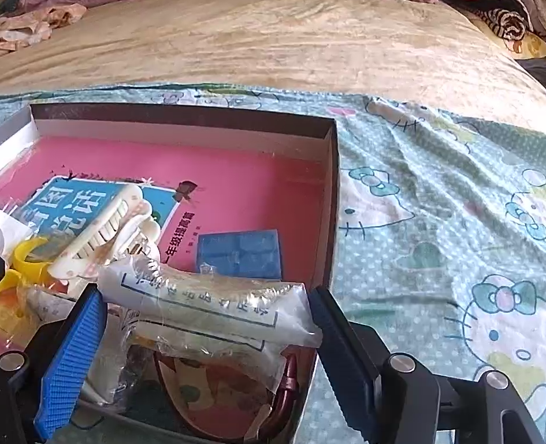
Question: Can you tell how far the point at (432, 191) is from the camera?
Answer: 25.0 centimetres

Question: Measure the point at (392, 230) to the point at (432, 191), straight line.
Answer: 5.9 centimetres

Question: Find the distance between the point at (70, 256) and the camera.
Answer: 15.9 centimetres

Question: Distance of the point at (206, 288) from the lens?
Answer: 10.5 centimetres

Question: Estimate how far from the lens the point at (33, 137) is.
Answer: 29.7 centimetres

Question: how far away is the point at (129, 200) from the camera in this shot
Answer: 19.1 centimetres

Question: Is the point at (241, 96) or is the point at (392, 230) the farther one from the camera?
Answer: the point at (241, 96)

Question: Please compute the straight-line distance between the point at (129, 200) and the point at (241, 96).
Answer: 21.9 centimetres

